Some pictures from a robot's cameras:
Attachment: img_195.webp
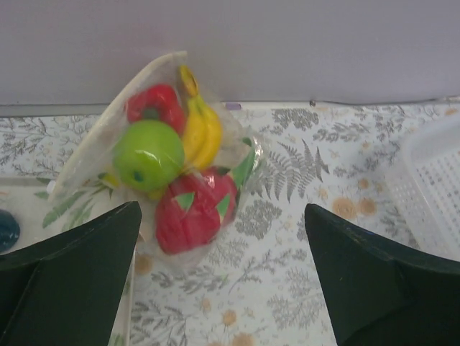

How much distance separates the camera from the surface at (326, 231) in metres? 0.120 meters
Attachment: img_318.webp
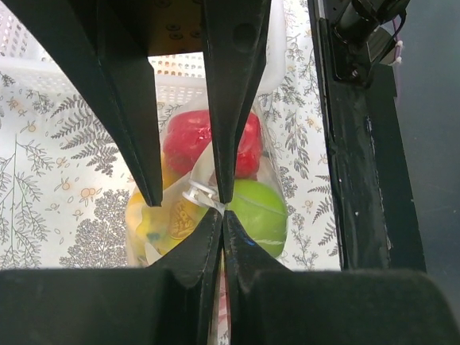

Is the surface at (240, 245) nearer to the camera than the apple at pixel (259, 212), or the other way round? the surface at (240, 245)
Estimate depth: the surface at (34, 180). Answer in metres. 0.361 meters
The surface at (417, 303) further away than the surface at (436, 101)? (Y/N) N
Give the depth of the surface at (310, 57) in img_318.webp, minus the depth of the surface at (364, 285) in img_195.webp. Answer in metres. 0.430 meters
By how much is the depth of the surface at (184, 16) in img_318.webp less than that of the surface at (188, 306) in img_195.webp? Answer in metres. 0.259 meters
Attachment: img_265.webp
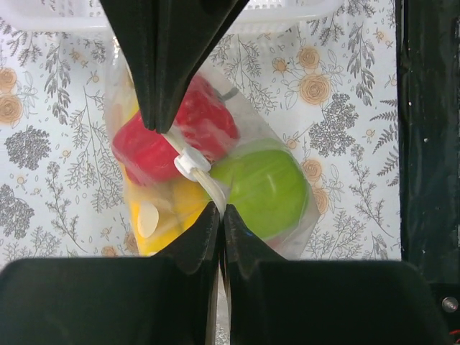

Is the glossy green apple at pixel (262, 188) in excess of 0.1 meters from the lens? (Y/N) Y
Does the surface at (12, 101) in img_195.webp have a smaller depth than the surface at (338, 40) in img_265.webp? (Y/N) N
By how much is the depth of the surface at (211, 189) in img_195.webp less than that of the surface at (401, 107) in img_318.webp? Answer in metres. 0.180 meters
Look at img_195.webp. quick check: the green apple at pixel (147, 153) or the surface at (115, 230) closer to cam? the surface at (115, 230)
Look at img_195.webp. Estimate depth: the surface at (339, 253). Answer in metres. 0.106 meters
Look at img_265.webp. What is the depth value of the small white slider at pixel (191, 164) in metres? 0.130 meters
